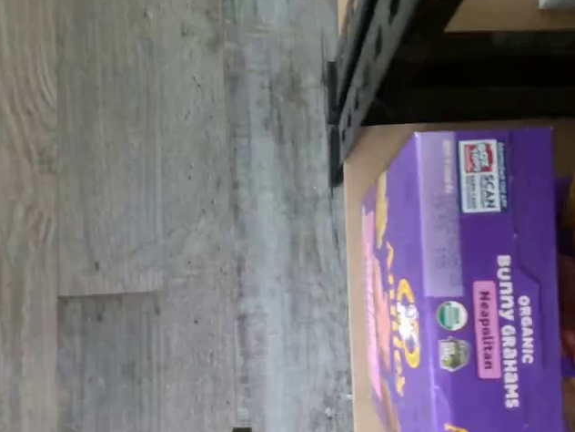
Query: Depth check: which is nearer the camera, the point at [465, 359] or the point at [363, 369]? Tell me briefly.
Result: Going with the point at [465, 359].
Query: 3 inches — is the point at [504, 291] closer than that to the camera?
Result: no
Query: So how far away from us is the point at [438, 368] in this picture? A rough figure will do. Tell me briefly.
Result: Roughly 7 inches from the viewpoint.
